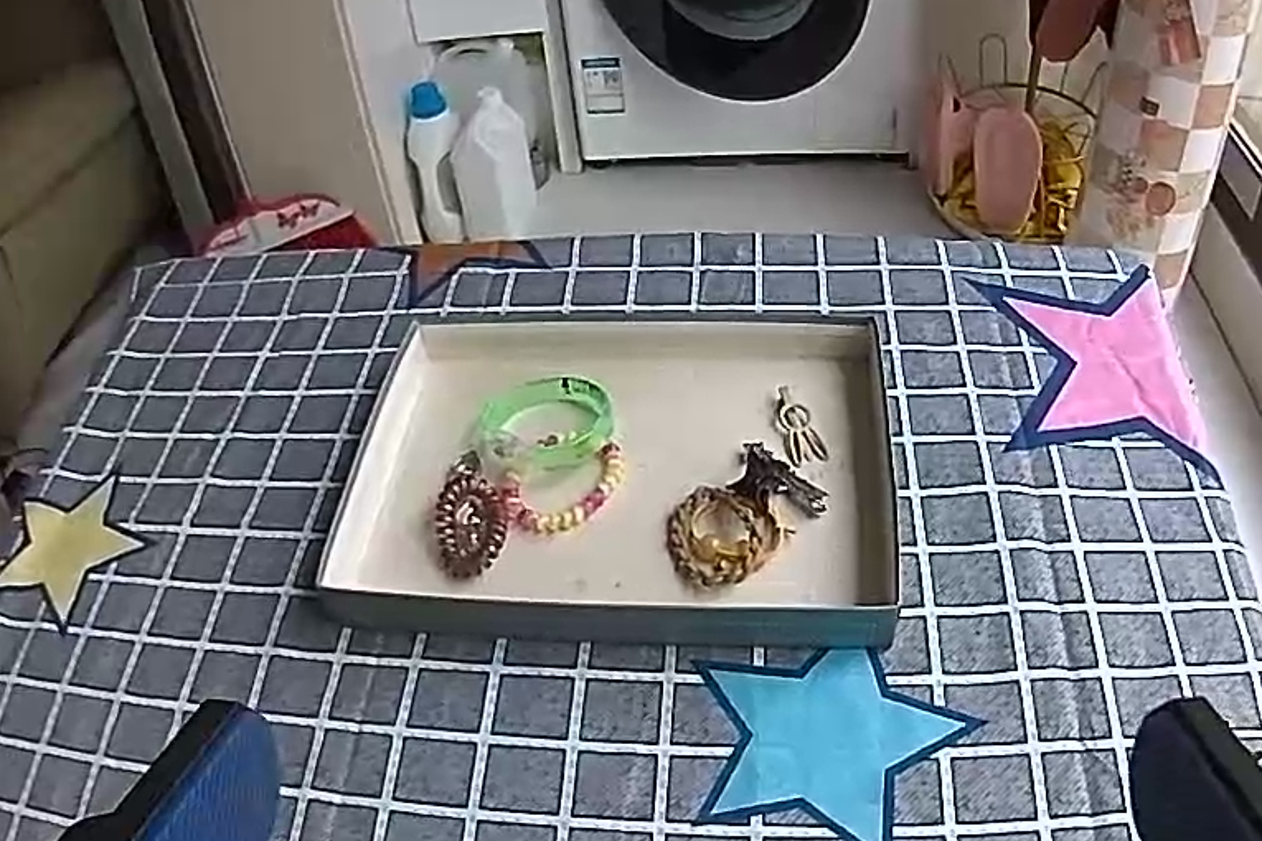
Width of the shallow rectangular tray at (695, 386) please.
Answer: 11.9 in
Work out how far the blue star at (824, 736) is from the pink star at (1117, 378).
Answer: 12.0 in
Distance of the pink star at (1117, 378) from the lens?
Answer: 23.6 in
